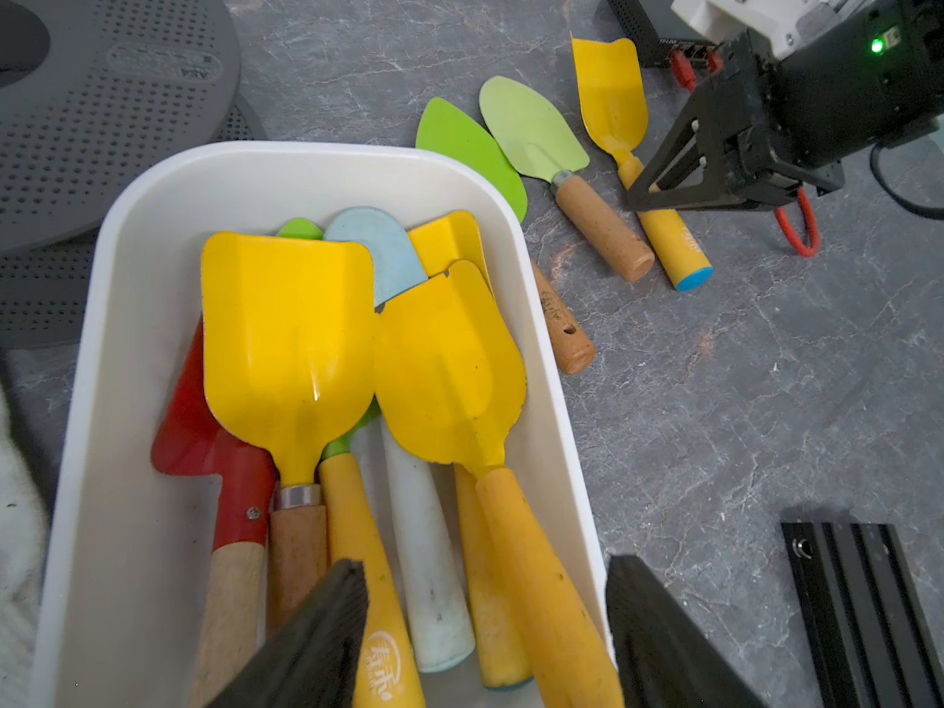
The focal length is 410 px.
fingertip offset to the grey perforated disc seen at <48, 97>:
Left 7 inches, up 4 inches, forward 5 inches
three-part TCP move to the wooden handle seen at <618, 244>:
Right 3 inches, up 1 inch, forward 8 inches
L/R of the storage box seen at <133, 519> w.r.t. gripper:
Left
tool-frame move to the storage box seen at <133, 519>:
Left 5 inches, down 1 inch, forward 1 inch
